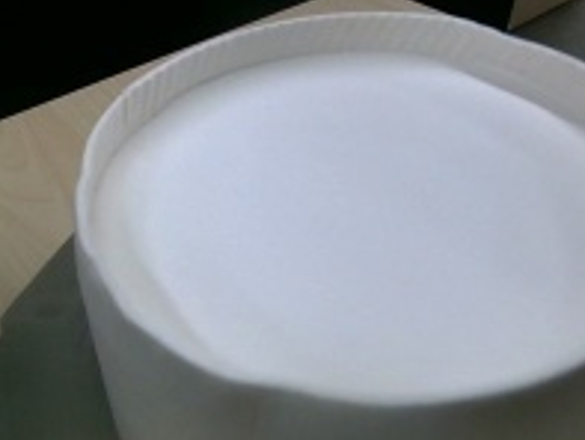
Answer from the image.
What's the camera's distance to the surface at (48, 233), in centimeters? 35.9 centimeters
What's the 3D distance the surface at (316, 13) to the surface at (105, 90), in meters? 0.190 meters
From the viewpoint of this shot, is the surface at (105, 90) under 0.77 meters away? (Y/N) Y
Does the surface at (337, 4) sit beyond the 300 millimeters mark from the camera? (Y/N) Y
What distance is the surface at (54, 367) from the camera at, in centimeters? 7.3 centimeters
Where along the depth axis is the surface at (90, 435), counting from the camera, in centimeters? 7.7 centimeters
